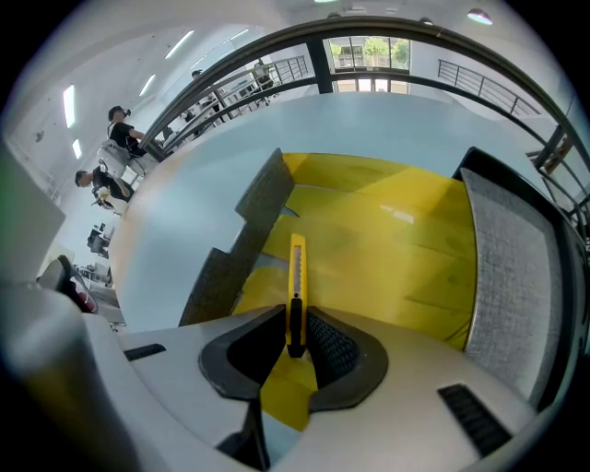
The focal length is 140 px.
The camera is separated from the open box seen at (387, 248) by 10.9 centimeters.
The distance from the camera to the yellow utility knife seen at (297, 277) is 11.7 centimeters.
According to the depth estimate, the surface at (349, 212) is 13.3 centimeters from the camera.
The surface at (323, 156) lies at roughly 11.8 centimeters from the camera.
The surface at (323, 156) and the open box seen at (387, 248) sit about 10.1 centimeters from each other.
